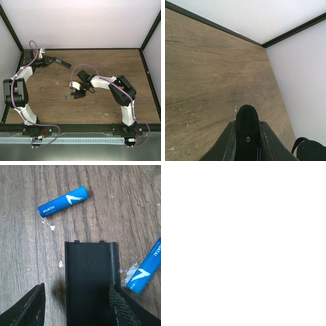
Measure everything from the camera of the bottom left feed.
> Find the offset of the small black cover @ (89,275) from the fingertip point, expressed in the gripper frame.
right 0.5 cm, then up 0.8 cm, then forward 0.9 cm
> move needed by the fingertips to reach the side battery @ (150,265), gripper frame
right 4.5 cm, then up 2.2 cm, then forward 0.3 cm
